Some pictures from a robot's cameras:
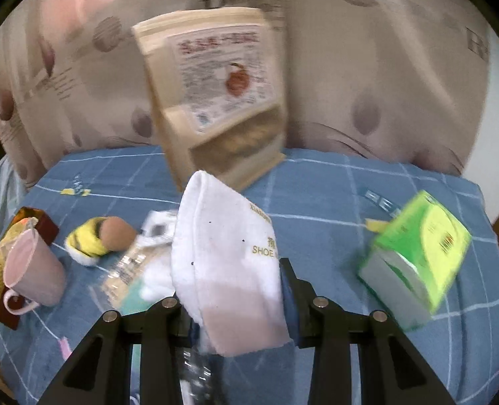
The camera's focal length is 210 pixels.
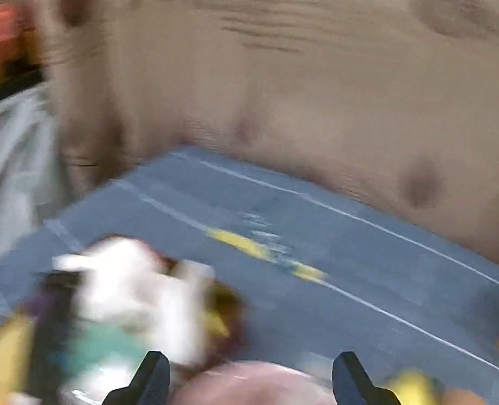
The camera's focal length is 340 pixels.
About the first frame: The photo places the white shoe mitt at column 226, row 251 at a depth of 0.090 metres.
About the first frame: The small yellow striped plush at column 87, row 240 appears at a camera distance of 0.193 metres.
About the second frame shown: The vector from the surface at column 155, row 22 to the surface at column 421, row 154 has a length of 0.405 metres.
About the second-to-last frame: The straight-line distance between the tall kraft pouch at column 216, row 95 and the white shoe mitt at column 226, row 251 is 0.184 metres.
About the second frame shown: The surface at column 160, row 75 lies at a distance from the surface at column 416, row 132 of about 0.368 metres.
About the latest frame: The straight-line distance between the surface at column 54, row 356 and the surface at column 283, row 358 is 0.180 metres.
